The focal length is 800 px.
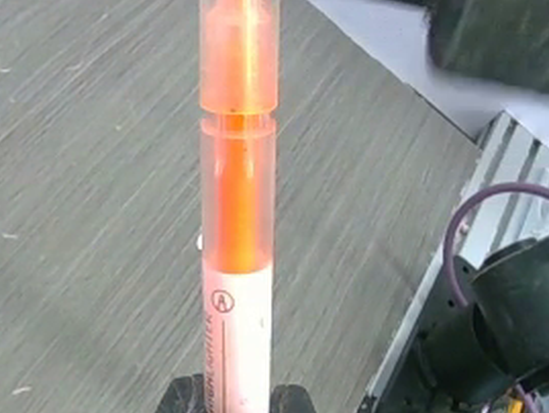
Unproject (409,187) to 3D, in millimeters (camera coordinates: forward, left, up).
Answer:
(665, -109, 14)

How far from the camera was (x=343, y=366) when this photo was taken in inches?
20.96

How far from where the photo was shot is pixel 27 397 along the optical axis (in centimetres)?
41.6

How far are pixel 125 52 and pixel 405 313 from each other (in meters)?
0.28

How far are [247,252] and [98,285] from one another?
384 mm

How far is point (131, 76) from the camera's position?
580 millimetres

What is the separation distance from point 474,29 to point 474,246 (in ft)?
1.97

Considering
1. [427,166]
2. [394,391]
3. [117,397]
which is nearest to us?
[117,397]

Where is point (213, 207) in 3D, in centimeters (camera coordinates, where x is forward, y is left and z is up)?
(10.6, 0.8, 0.0)

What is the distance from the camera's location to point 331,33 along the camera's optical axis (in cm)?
72.3

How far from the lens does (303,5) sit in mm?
724

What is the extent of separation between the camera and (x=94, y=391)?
1.433ft

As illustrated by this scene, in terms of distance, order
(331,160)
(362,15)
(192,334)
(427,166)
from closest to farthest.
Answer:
(192,334) < (331,160) < (427,166) < (362,15)

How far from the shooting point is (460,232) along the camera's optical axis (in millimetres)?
662

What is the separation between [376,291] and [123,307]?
198 mm

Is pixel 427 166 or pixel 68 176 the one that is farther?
pixel 427 166

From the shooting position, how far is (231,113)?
0.328 ft

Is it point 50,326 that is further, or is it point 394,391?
point 394,391

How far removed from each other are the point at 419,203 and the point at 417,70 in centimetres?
16.7

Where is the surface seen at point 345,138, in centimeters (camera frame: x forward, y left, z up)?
(65.9, -5.7, 5.3)

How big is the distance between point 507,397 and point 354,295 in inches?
5.59

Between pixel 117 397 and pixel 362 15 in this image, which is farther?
pixel 362 15

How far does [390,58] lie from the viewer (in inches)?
29.76
